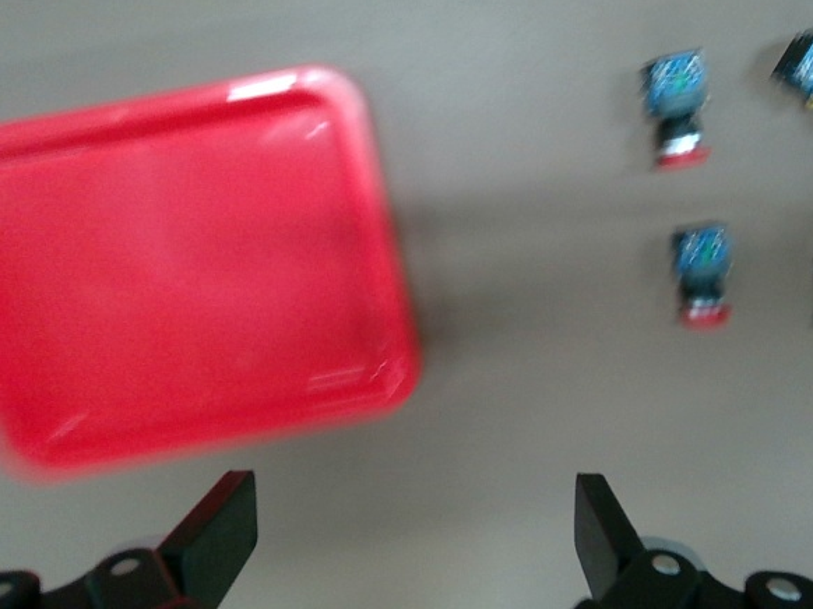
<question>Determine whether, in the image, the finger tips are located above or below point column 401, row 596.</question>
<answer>above</answer>
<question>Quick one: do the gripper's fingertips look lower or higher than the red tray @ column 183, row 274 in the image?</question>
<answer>lower</answer>
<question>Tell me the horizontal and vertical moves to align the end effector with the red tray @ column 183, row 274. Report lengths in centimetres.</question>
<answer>20 cm left / 4 cm up</answer>
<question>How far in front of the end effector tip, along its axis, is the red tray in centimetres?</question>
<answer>26 cm</answer>
